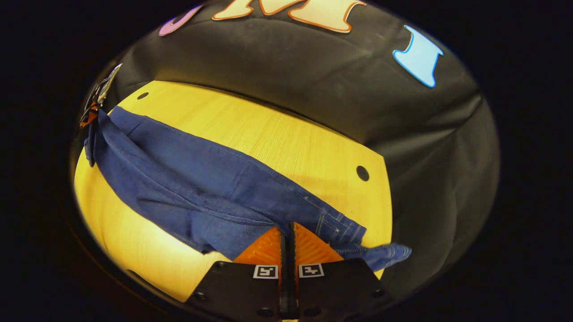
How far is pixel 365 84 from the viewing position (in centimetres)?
27.3

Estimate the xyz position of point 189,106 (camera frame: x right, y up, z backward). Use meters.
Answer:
(-0.268, 0.181, -0.295)

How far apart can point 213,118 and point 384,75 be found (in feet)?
1.450

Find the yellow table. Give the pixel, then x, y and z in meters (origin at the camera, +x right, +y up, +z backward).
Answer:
(277,134), at (-0.022, 0.081, -0.336)

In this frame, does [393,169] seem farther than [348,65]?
Yes

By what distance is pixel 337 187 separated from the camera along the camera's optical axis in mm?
306

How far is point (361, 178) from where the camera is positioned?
35.0 cm

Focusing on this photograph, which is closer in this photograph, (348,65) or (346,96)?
(348,65)

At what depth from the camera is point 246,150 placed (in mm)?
281

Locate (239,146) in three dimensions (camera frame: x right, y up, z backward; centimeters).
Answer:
(-9.7, 4.1, -28.0)

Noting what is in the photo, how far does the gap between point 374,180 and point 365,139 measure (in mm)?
189

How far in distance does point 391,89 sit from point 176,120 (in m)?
0.560

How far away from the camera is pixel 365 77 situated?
0.253 meters

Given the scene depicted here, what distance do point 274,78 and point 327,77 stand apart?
0.143 m

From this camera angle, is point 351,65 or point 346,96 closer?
point 351,65

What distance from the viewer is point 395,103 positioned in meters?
0.291

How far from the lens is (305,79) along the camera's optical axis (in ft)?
1.023

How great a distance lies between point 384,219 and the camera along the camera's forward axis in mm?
297
